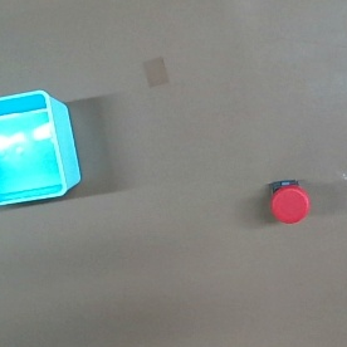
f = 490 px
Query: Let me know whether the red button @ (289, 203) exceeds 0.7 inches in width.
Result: yes
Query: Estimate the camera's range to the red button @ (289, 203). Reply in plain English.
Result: The red button @ (289, 203) has a depth from the camera of 491 millimeters.
